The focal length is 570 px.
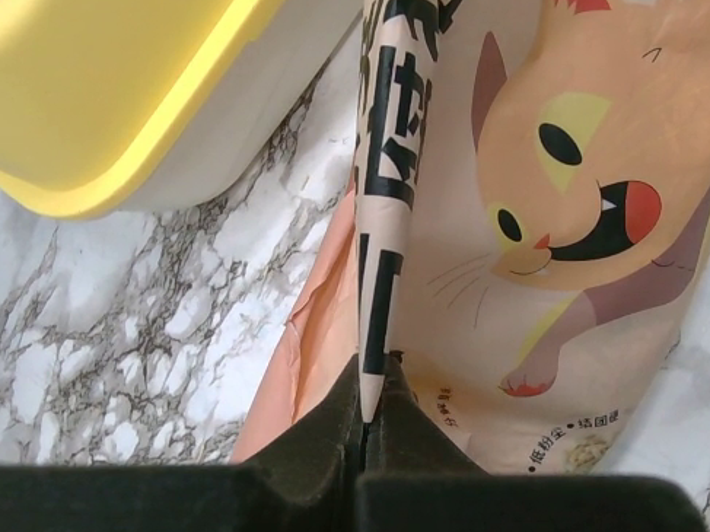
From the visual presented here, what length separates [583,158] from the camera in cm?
13.5

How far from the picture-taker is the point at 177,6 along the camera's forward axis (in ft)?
0.774

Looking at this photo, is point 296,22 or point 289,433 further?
point 296,22

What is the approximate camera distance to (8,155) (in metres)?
0.253

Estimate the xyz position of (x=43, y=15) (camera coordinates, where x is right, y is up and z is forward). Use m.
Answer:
(-0.109, 0.088, 0.214)

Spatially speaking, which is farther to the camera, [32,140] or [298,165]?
[298,165]

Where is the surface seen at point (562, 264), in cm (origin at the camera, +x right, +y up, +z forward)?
(5.1, 0.0, 13.8)

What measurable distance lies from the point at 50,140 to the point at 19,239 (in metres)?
0.226

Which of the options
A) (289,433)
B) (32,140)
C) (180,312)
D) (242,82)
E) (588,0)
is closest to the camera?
(289,433)

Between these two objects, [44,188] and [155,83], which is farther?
[44,188]

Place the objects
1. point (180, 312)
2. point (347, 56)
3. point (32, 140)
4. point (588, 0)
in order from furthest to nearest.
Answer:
1. point (180, 312)
2. point (347, 56)
3. point (32, 140)
4. point (588, 0)

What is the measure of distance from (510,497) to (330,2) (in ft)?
0.955

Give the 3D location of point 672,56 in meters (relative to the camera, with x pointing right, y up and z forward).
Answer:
(0.078, 0.052, 0.137)

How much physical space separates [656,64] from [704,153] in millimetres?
26

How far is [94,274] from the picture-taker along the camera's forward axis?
392 mm

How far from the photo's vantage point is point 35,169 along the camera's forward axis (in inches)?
10.31

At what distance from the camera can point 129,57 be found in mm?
237

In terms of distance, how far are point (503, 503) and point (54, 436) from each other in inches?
16.71

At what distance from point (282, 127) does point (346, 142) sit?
4.5cm

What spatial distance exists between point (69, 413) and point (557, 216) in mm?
361

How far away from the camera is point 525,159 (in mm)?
131

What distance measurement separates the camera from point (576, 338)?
0.480ft

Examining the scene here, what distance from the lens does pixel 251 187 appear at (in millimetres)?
338
